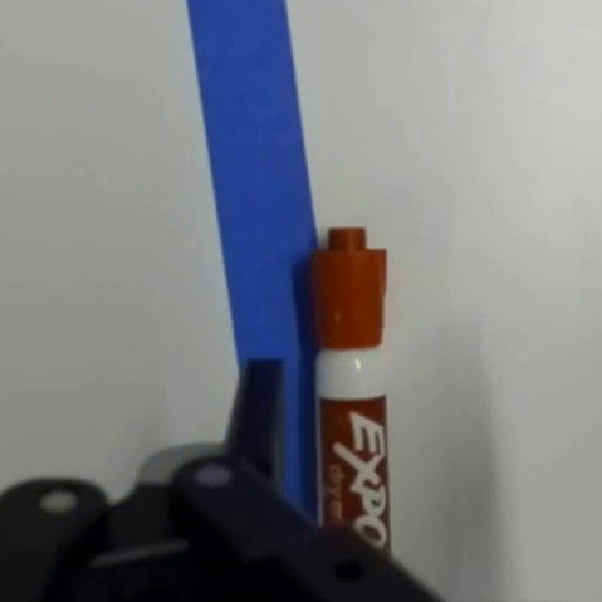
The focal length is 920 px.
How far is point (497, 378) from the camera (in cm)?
22.9
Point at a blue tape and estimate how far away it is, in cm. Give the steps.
Position in the image: (253, 218)
Opposite edges: (212, 184), (307, 170)
Size in the image = √((307 − 212)² + (184 − 170)²) = 96 px
True size ≈ 2.3 cm
Distance = focal length × true size / size in the image = 920 × 2.3 / 96 = 22.0 cm
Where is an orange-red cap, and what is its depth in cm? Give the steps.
Position in the image: (348, 268)
Opposite edges: (349, 228), (349, 348)
Size in the image = 348 − 228 = 120 px
True size ≈ 2.9 cm
Distance = focal length × true size / size in the image = 920 × 2.9 / 120 = 22.2 cm
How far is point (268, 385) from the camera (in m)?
0.149
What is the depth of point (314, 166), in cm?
22.3
